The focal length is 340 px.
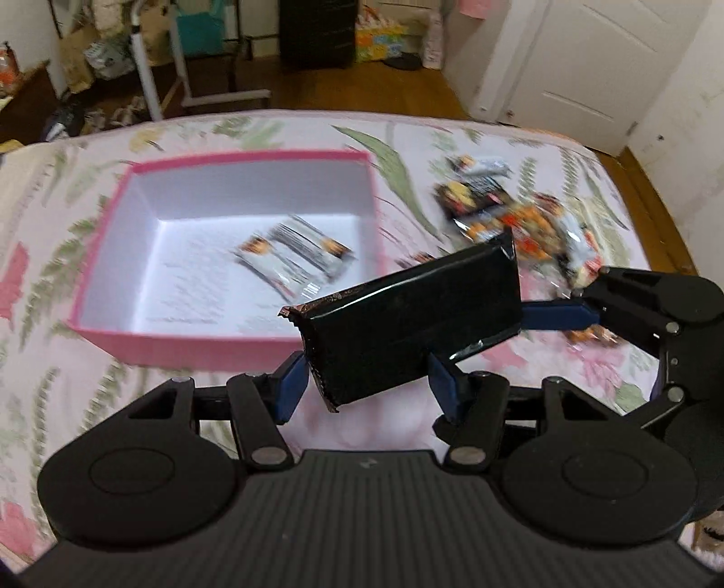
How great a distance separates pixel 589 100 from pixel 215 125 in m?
1.607

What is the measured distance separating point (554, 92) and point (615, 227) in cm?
116.0

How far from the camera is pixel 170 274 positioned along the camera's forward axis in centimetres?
36.9

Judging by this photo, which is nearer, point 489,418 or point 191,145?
point 489,418

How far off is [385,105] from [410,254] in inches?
45.46

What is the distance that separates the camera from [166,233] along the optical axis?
0.396 meters

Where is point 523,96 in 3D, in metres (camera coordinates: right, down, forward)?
(0.701, -0.819, 1.222)

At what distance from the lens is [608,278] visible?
0.164 m

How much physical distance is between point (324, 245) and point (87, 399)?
0.346m

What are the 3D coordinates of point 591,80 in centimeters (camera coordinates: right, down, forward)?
(103.1, -91.6, 108.1)

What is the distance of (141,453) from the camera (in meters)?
0.053

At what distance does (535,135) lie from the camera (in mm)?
604

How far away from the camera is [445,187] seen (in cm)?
43.4

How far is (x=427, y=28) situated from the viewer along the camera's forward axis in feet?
4.585

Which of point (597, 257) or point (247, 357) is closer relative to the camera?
point (247, 357)

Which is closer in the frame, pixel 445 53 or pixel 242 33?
pixel 242 33

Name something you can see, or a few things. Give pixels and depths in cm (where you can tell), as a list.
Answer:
- floral cover [55,235]
- black snack packet [408,326]: 15.9 cm
- pink box [249,159]: 33.7 cm
- white door [588,58]: 98.3 cm

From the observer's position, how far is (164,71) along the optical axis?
1.067m
